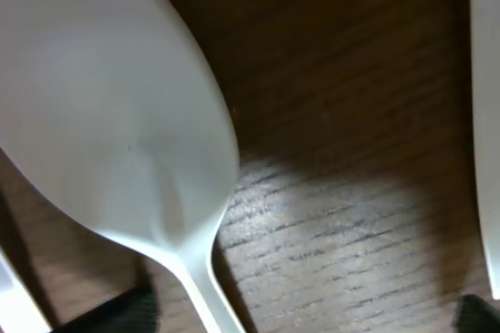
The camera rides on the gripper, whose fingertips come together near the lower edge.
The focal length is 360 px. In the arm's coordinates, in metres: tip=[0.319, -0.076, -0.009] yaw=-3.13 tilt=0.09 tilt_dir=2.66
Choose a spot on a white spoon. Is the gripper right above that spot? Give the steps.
White spoon: at (117, 134)
Going straight down, the gripper lands at: (300, 307)
Error right in the picture ≈ -0.033 m
Error up in the picture ≈ 0.053 m
Picture right, in the arm's axes = (cos(yaw), sin(yaw)) = (cos(-3.13), sin(-3.13)) = (-1.000, -0.012)
Picture up, in the arm's axes = (-sin(yaw), cos(yaw)) = (0.012, -1.000)
Move = error right × picture right + error up × picture up = -0.033 × (-1.000, -0.012) + 0.053 × (0.012, -1.000) = (0.034, -0.053) m
Target = tip + move = (0.319, -0.076) + (0.034, -0.053) = (0.353, -0.129) m
Length of the move = √(0.034² + (-0.053)²) = 0.063 m
Lined up (within 0.02 m)? 0.063 ≥ 0.02, so no
